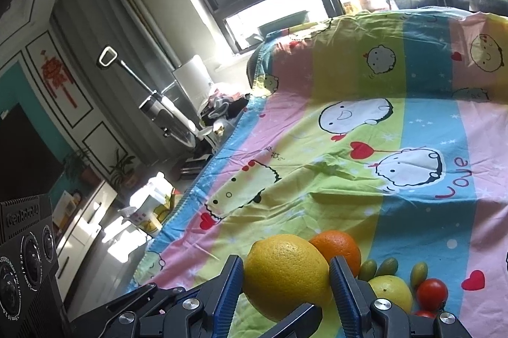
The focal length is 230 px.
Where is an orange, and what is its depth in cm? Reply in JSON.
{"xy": [338, 248], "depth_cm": 21.3}
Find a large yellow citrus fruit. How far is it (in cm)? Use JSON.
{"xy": [287, 276], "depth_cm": 11.0}
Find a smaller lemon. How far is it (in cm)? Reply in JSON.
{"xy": [392, 291], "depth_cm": 16.0}
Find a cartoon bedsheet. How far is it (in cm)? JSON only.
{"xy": [417, 178], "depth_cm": 26.0}
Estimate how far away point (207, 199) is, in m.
0.43
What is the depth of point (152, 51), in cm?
98.2
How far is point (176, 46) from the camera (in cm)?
101.7
